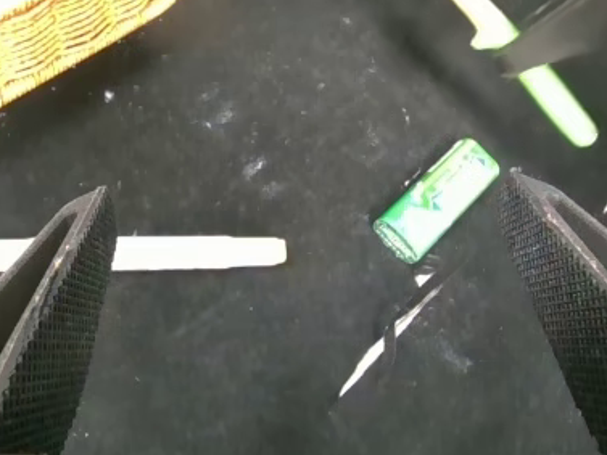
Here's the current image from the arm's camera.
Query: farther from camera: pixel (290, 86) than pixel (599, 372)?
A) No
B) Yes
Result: B
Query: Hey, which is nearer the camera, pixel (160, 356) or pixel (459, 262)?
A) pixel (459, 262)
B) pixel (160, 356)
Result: B
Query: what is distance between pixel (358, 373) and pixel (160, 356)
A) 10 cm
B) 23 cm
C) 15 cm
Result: A
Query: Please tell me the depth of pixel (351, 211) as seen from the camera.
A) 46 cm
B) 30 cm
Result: B
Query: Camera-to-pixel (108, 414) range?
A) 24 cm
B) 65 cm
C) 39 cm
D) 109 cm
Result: A
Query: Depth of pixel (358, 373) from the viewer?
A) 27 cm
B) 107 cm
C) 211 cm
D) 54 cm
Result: A
